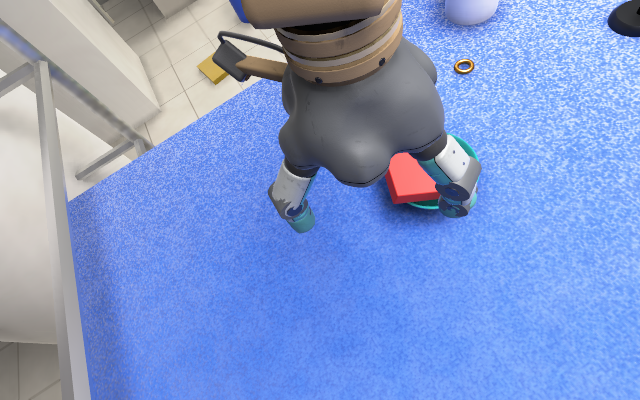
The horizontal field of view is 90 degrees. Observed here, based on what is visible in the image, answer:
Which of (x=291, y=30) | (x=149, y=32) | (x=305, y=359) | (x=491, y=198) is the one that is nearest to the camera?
(x=291, y=30)

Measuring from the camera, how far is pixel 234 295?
459mm

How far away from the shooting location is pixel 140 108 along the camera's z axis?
1852 mm

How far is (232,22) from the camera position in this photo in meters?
2.150

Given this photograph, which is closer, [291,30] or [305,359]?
[291,30]

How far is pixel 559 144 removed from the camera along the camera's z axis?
0.434 meters

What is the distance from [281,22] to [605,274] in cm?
43.3

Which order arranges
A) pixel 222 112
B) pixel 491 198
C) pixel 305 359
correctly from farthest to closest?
1. pixel 222 112
2. pixel 491 198
3. pixel 305 359

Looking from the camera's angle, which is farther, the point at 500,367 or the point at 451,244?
the point at 451,244

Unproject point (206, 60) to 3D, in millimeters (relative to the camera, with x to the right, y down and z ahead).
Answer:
(-702, -862, 1989)

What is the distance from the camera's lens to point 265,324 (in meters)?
0.430

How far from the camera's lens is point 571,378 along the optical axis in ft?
1.072

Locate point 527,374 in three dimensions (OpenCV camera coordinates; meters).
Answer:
(0.217, 0.183, 0.337)

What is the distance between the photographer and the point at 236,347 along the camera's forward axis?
426 mm

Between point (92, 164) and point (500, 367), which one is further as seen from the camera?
point (92, 164)

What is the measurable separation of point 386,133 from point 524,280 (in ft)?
1.034

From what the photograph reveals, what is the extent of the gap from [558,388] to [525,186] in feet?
0.759

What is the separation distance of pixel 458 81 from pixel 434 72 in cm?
37.7

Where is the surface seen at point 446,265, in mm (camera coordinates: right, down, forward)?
(159, 82, 404)

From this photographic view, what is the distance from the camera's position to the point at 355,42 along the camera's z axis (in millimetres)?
133

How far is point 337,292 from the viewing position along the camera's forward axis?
1.391ft

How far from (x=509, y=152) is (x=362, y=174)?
36.7 cm

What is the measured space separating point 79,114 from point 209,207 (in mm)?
1673
